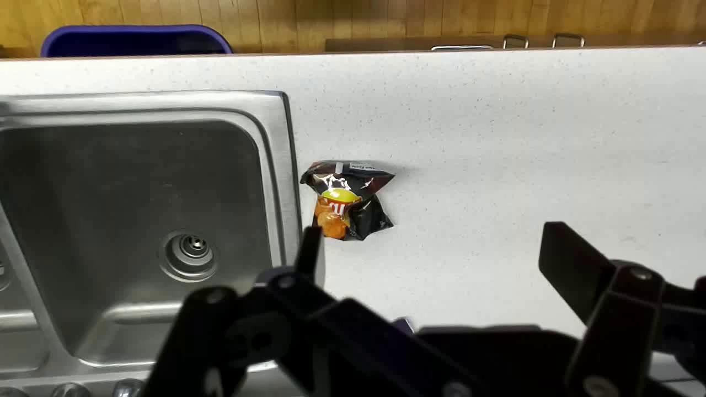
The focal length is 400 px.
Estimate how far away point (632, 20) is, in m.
1.321
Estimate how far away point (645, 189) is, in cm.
60.5
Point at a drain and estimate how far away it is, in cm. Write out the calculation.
Position in the image: (190, 266)
Edges: (165, 257), (214, 257)
Span in pixels = 214 - 165 = 49 px
Physical span ≈ 9.0 cm
Distance from the camera = focal length · physical span / span in pixels = 400 · 9.0 / 49 = 73.5 cm
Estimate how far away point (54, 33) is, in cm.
80.1
